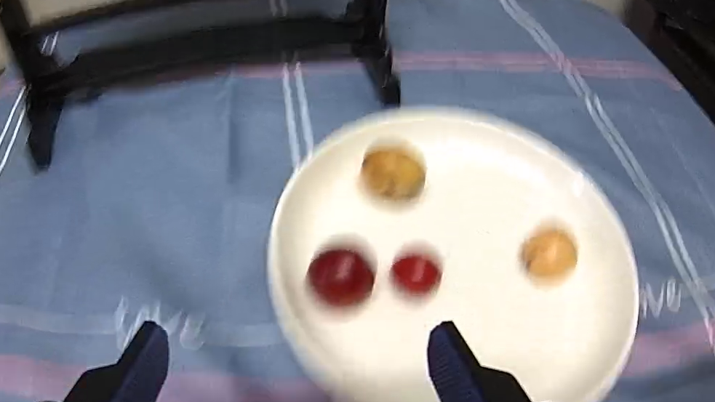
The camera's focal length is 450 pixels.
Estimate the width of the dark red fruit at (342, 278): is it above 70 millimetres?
no
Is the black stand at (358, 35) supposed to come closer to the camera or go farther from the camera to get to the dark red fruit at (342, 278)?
closer
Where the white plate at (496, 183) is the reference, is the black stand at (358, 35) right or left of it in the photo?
left
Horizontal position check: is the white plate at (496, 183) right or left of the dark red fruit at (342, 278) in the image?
right
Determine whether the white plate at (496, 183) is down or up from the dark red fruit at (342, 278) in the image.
up
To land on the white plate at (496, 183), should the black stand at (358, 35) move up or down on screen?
down
